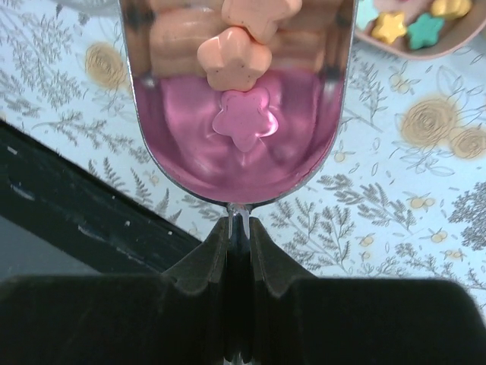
grip width for the green candy at (x=422, y=33) (mm) = 21
range to the green candy at (x=422, y=33) (mm) = 208
